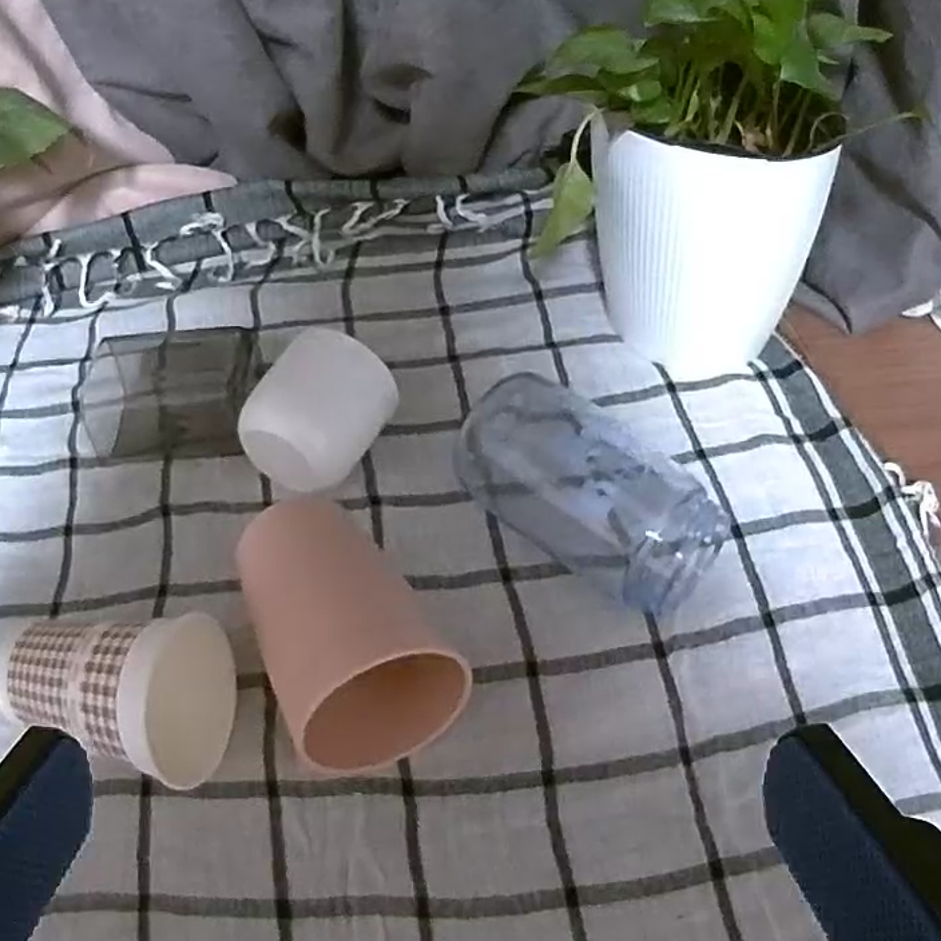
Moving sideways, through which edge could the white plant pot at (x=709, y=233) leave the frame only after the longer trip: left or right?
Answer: left
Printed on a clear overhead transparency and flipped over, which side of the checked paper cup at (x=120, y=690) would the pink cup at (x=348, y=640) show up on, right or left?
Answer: left
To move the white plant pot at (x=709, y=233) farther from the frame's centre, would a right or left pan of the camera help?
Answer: left
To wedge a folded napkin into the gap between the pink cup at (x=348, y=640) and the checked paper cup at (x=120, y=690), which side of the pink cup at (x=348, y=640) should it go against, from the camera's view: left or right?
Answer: left
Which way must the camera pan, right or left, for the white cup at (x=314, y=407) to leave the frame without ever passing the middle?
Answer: right
